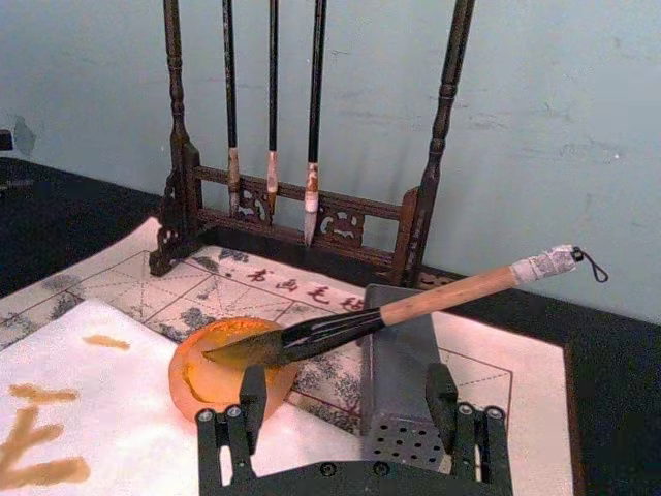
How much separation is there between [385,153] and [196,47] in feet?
0.898

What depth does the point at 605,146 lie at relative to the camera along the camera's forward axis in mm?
364

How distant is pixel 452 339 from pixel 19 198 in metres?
0.634

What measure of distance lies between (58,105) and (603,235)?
786 millimetres

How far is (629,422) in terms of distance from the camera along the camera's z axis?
0.292 meters

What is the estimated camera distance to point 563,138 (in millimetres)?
375

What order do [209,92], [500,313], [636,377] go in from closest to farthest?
[636,377] → [500,313] → [209,92]

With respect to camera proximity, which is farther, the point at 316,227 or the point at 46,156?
the point at 46,156

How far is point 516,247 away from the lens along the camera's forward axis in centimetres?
43.5

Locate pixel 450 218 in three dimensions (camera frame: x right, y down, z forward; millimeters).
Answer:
(137, -33, 453)

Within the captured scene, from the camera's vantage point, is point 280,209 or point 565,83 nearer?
point 565,83

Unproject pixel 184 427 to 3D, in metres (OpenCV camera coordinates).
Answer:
(-0.095, 0.118, 0.266)

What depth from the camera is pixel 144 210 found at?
577 millimetres

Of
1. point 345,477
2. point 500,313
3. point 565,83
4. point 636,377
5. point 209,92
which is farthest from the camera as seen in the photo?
point 209,92

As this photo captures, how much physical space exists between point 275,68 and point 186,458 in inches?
11.48

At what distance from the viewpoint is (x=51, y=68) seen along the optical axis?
627 millimetres

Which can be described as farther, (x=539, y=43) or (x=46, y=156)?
(x=46, y=156)

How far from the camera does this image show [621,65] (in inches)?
13.23

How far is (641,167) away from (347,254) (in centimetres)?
27.4

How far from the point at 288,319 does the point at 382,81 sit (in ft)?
0.862

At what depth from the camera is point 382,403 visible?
21.1 cm

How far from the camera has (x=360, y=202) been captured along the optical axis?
1.174ft

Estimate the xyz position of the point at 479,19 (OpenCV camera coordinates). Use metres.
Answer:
(0.137, -0.207, 0.364)
